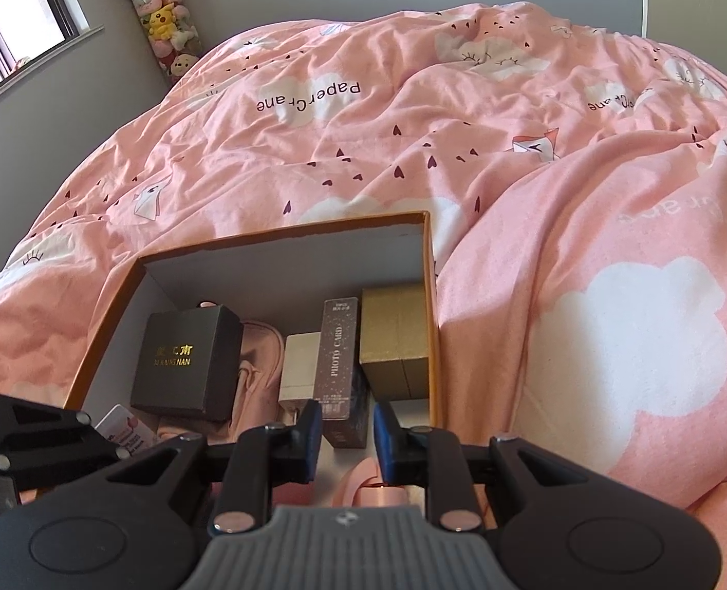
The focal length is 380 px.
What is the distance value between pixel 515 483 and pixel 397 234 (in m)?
0.180

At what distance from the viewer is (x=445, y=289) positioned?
0.971ft

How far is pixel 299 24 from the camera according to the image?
0.997 meters

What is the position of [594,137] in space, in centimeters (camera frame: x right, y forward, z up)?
(29.2, 39.4, 20.3)

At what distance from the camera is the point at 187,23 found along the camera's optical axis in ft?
5.059

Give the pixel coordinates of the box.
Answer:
(279, 235)

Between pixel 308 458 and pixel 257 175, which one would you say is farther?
pixel 257 175

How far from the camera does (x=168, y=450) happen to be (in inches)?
3.04

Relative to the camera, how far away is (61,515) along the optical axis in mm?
42

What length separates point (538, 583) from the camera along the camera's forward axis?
3.9cm

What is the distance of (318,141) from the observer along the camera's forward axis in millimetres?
499

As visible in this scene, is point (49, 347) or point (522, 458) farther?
point (49, 347)

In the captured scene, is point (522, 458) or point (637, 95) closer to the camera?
point (522, 458)

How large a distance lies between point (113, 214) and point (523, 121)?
602 millimetres

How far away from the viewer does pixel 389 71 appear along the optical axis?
0.544 metres

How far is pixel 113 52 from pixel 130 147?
1.468m

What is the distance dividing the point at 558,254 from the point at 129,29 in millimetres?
2288

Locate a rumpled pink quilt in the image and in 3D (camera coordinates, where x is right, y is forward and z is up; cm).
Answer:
(509, 178), at (14.2, 34.4, 11.4)

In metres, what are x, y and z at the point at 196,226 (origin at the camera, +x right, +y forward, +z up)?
(-0.175, 0.375, 0.075)
